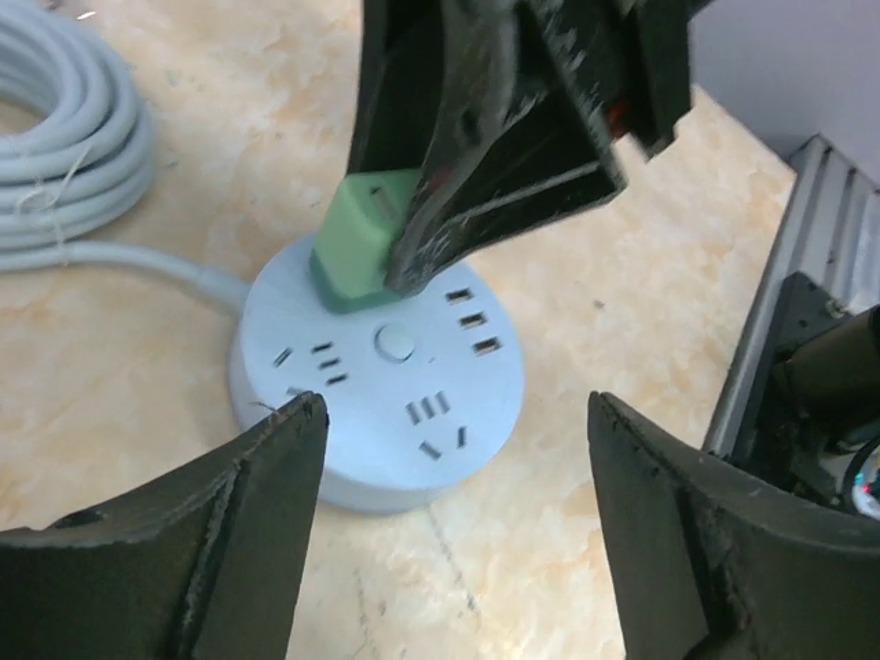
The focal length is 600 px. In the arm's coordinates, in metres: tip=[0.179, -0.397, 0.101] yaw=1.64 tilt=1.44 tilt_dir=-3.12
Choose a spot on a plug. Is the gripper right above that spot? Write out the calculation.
Plug: pixel (360, 249)
Where the gripper would land: (388, 473)
Offset right in the picture ≈ -0.025 m
Offset up in the picture ≈ 0.054 m
Picture right, in the arm's axes = (cos(yaw), sin(yaw)) = (cos(1.64), sin(1.64)) = (-0.069, 0.998)
Picture up, in the arm's axes = (-sin(yaw), cos(yaw)) = (-0.998, -0.069)
Move = offset right · picture right + offset up · picture up = -0.025 · (-0.069, 0.998) + 0.054 · (-0.998, -0.069) = (-0.052, -0.029) m
Target = tip + move = (0.179, -0.397) + (-0.052, -0.029) = (0.127, -0.426) m
Distance to move = √((-0.052)² + (-0.029)²) = 0.060 m
Lined up (within 0.02 m)? 0.060 ≥ 0.02, so no
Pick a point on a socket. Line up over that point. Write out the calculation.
Socket: pixel (378, 399)
Where the gripper would land: (388, 473)
Offset right in the picture ≈ -0.005 m
Offset up in the picture ≈ 0.024 m
Picture right, in the arm's axes = (cos(yaw), sin(yaw)) = (cos(1.64), sin(1.64)) = (-0.069, 0.998)
Picture up, in the arm's axes = (-sin(yaw), cos(yaw)) = (-0.998, -0.069)
Move = offset right · picture right + offset up · picture up = -0.005 · (-0.069, 0.998) + 0.024 · (-0.998, -0.069) = (-0.024, -0.007) m
Target = tip + move = (0.179, -0.397) + (-0.024, -0.007) = (0.155, -0.404) m
Distance to move = √((-0.024)² + (-0.007)²) = 0.025 m
Lined up before the move (within 0.02 m)? 0.025 ≥ 0.02, so no
